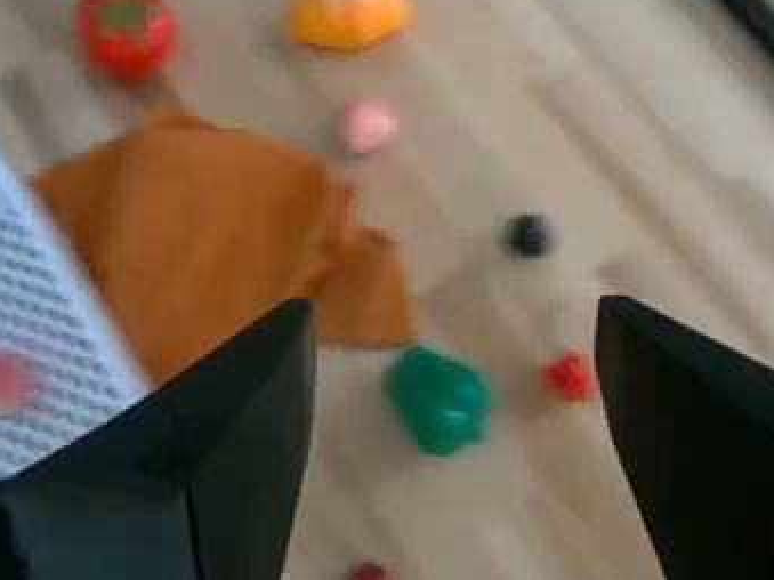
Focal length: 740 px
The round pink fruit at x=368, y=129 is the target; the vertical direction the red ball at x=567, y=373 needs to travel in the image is up.
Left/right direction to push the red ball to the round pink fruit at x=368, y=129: left.
